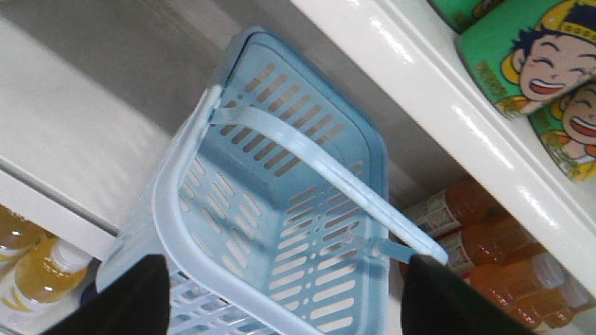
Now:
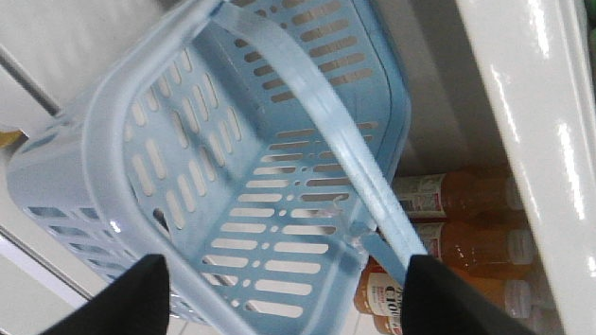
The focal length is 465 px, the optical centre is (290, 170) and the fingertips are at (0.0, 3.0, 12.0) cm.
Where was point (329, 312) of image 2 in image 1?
[373, 310]
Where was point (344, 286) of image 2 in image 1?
[378, 288]
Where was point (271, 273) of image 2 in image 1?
[319, 302]
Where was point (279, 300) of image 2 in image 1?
[332, 318]
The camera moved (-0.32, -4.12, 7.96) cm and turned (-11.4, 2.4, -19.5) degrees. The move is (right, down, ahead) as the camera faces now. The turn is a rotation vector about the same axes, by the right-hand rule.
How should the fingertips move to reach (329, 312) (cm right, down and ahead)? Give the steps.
Same point in image 1: (373, 310)
Lens distortion: small
With the camera's turn undone = (373, 310) rotated by (11.4, -2.4, 19.5) degrees = (316, 230)
Shift in y = 230 - 312 = -82 px
Pixels from centre = 230 - 170 = 60 px
Depth = (focal length * move down - pixels from centre * move ahead) / shift = (465 * (-4.12) - 60 * 7.96) / (-82) = (-1915.8 - 477.6) / (-82) = -2393.4 / (-82) = 29.2 cm
Right of the camera = (x - centre x) * depth / focal length = (329 - 290) * 29.2 / 465 = 2.4 cm
Down from the camera = (y - centre y) * depth / focal length = (312 - 170) * 29.2 / 465 = 8.9 cm
From the fingertips = (right, down, depth) - fingertips = (2.4, 8.9, 29.2) - (0.0, 3.0, 12.0) = (2.4, 5.9, 17.2) cm
Between the fingers? no
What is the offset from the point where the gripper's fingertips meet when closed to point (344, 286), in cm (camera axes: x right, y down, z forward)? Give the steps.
Same point in image 1: (378, 288)
Lens distortion: small
With the camera's turn undone = (378, 288) rotated by (11.4, -2.4, 19.5) degrees = (328, 213)
Shift in y = 213 - 286 = -73 px
Pixels from centre = 213 - 170 = 43 px
Depth = (focal length * move down - pixels from centre * move ahead) / shift = (465 * (-4.12) - 43 * 7.96) / (-73) = (-1915.8 - 342.28) / (-73) = -2258.08 / (-73) = 30.9 cm
Right of the camera = (x - centre x) * depth / focal length = (344 - 290) * 30.9 / 465 = 3.6 cm
Down from the camera = (y - centre y) * depth / focal length = (286 - 170) * 30.9 / 465 = 7.7 cm
From the fingertips = (right, down, depth) - fingertips = (3.6, 7.7, 30.9) - (0.0, 3.0, 12.0) = (3.6, 4.7, 18.9) cm
Between the fingers? no
